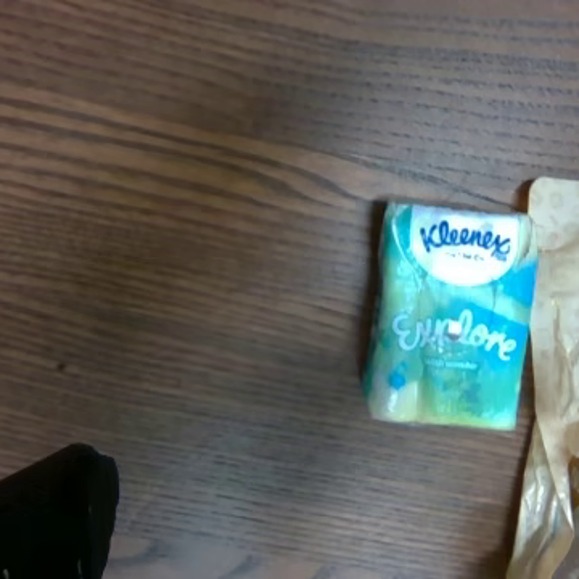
Side to side, the width of the pale green packet at (457, 254) is about 2.0 inches.
The estimated depth of the pale green packet at (457, 254) from the camera is 6.7 inches.
Taking its longest dimension, the pale green packet at (457, 254) measures about 2.8 inches.
